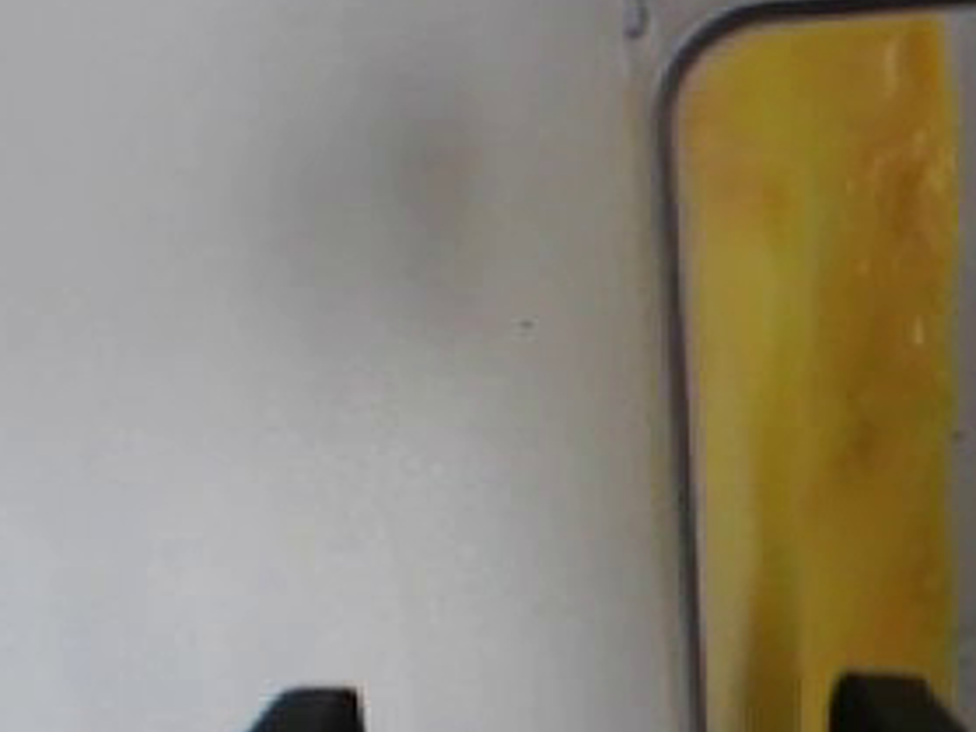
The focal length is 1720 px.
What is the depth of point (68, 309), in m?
0.180
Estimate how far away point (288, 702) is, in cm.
11.2
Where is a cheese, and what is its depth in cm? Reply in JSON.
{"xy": [823, 464], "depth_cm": 17.3}
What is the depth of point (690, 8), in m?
0.172
